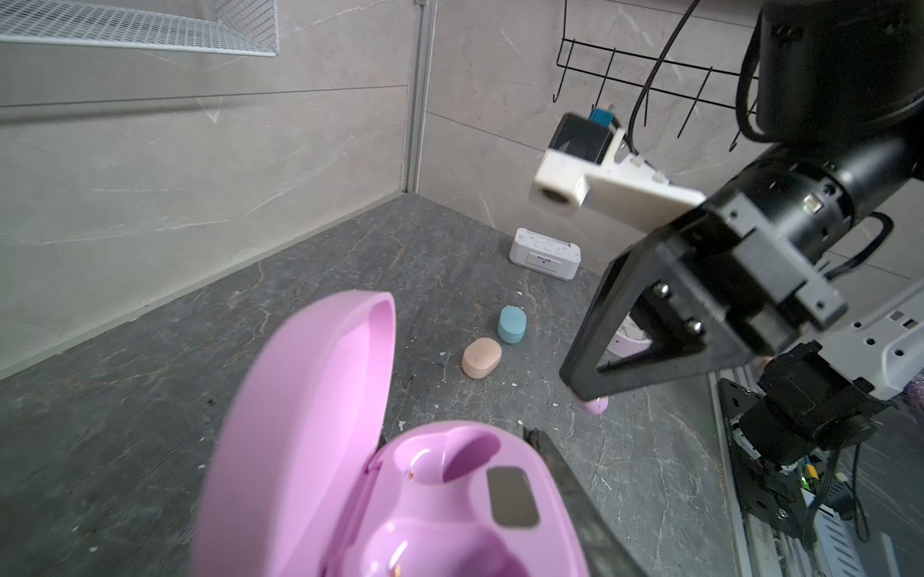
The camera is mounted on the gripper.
Input: The white box — how wide is it in reality? Use a full sentence.
Output: To fit around the white box, the fingers should spread 0.08 meters.
Input: nearer the camera? the closed light blue case at pixel [512, 323] or the open lilac charging case at pixel [400, 474]
Use a full sentence.
Output: Between the open lilac charging case at pixel [400, 474] and the closed light blue case at pixel [512, 323], the nearer to the camera turns out to be the open lilac charging case.
Input: Camera-wise, the white box or the closed peach case at pixel [481, 356], which is closer? Use a full sentence.
Output: Measured from the camera, the closer of the white box and the closed peach case at pixel [481, 356] is the closed peach case.
